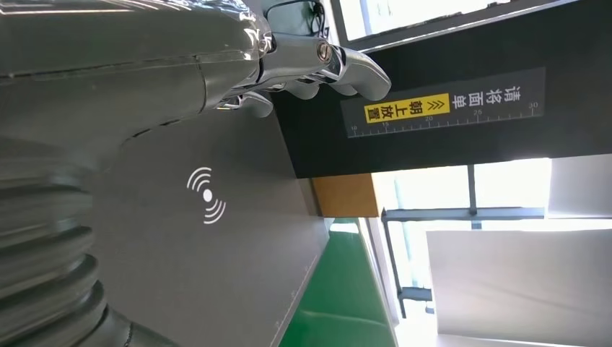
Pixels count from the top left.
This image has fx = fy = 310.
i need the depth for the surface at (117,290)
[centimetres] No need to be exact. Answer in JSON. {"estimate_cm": 21}
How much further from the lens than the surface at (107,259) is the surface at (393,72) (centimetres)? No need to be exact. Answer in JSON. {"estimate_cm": 14}
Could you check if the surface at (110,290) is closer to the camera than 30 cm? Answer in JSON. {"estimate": true}
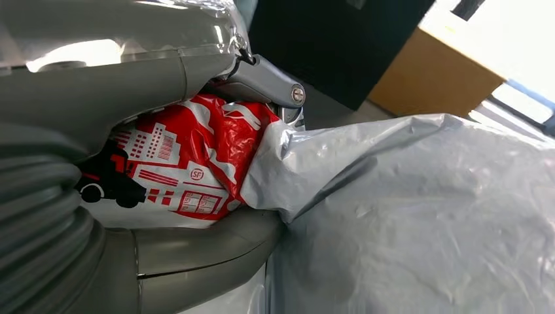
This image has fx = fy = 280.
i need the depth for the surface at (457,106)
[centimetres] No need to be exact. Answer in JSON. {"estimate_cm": 35}
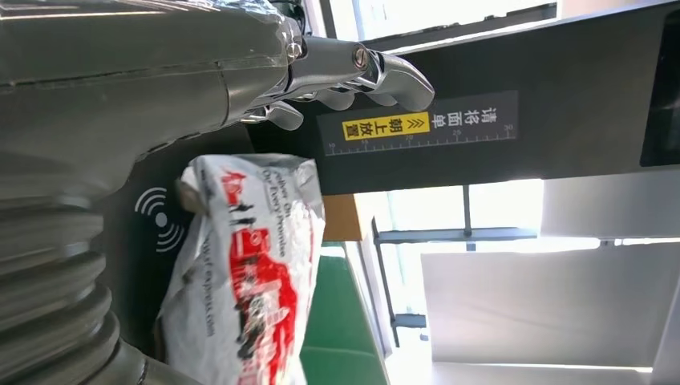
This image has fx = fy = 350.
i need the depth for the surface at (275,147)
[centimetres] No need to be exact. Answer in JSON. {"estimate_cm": 43}
